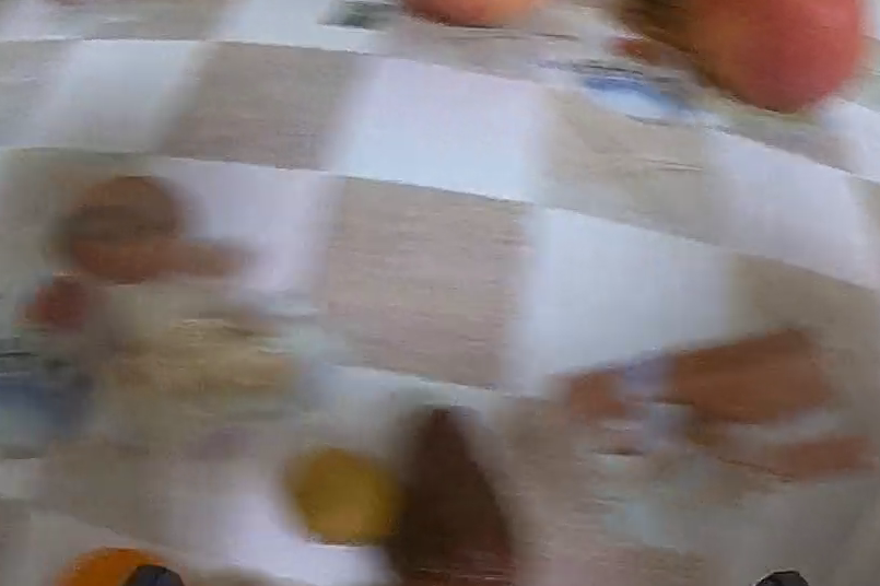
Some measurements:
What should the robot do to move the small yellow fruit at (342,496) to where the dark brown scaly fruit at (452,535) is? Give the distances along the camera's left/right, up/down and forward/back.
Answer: right by 1.0 inches, down by 0.3 inches, back by 0.3 inches
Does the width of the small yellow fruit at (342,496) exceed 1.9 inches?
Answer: no
